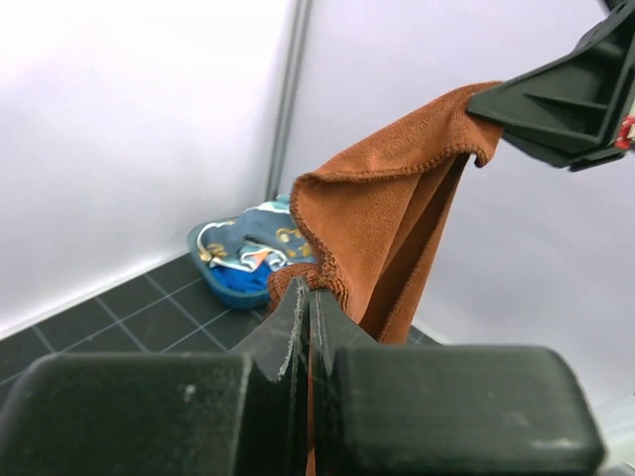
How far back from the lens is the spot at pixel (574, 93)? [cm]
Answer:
It's about 24.8cm away.
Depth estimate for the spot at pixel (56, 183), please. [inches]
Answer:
Maybe 24.2in.
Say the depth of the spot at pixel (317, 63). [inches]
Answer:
Estimated at 33.7in.
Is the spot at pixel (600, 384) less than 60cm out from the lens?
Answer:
nope
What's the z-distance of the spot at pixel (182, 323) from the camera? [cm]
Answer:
74.6cm, roughly.
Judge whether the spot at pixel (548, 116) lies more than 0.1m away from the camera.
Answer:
yep
